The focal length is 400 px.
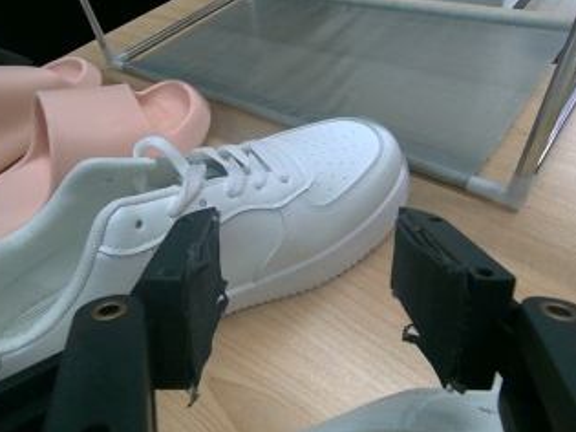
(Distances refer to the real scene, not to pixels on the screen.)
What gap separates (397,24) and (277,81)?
0.532 ft

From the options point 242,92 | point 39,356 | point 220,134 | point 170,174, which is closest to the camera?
point 39,356

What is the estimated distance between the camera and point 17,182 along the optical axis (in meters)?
0.313

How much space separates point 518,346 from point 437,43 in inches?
16.41

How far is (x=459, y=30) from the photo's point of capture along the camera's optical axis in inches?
16.78

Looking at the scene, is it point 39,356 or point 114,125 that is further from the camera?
point 114,125

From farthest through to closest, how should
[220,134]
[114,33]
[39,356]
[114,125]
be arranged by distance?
[114,33], [220,134], [114,125], [39,356]

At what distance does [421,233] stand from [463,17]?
0.447 metres

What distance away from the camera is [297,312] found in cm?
23.6

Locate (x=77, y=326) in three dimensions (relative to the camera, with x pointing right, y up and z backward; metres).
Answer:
(-0.033, -0.017, -0.061)

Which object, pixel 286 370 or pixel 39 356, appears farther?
pixel 286 370

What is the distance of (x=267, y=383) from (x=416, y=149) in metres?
0.206

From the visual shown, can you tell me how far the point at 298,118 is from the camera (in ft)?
1.185

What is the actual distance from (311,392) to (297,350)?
24 mm

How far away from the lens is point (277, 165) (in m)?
0.215

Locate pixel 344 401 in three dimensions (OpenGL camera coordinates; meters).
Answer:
(0.028, -0.093, -0.199)

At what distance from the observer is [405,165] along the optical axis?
10.01 inches

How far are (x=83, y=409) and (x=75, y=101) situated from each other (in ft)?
1.016

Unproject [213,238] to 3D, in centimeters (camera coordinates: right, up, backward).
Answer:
(-1.7, -0.5, -9.1)

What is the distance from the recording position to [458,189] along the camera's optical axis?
282mm

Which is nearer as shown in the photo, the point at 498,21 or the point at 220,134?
the point at 220,134

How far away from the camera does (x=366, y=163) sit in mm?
233

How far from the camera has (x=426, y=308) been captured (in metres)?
0.087
